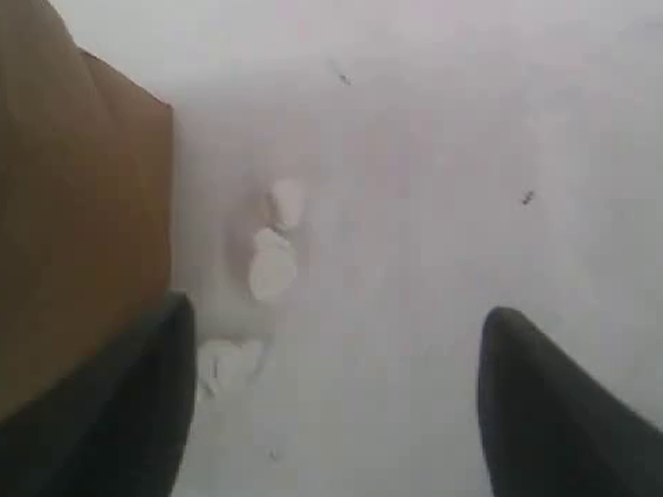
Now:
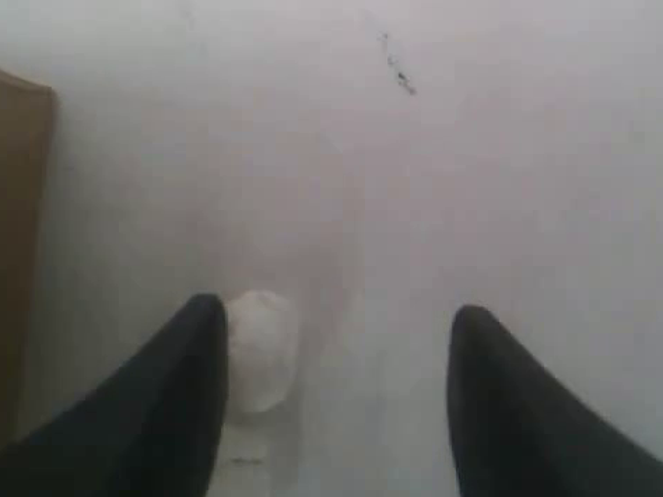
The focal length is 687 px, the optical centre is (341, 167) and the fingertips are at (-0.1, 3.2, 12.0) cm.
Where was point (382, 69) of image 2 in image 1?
[333, 75]
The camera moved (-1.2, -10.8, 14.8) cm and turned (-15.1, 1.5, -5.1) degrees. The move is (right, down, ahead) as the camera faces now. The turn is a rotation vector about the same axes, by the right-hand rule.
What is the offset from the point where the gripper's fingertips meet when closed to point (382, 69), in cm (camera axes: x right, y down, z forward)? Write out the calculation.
Match in image 1: (333, 75)
Lens distortion: small
Corrected for the turn = (333, 75) rotated by (15.1, -1.5, 5.1) degrees = (331, -122)
Disparity in y = -122 - 69 = -191 px
Pixels from centre = -122 - 167 = -289 px
Depth = (focal length × move down - pixels from centre × move ahead) / disparity = (687 × (-10.8) - (-289) × 14.8) / (-191) = (-7419.6 - (-4277.2)) / (-191) = -3142.4 / (-191) = 16.5 cm
Right of the camera = (x - centre x) × depth / focal length = (382 - 341) × 16.5 / 687 = 1.0 cm
Down from the camera = (y - centre y) × depth / focal length = (69 - 167) × 16.5 / 687 = -2.4 cm
Offset = (right, down, depth) - fingertips = (1.0, -2.4, 16.5) - (-0.1, 3.2, 12.0) = (1.1, -5.6, 4.5) cm
Would the fingertips close on that exact spot? no
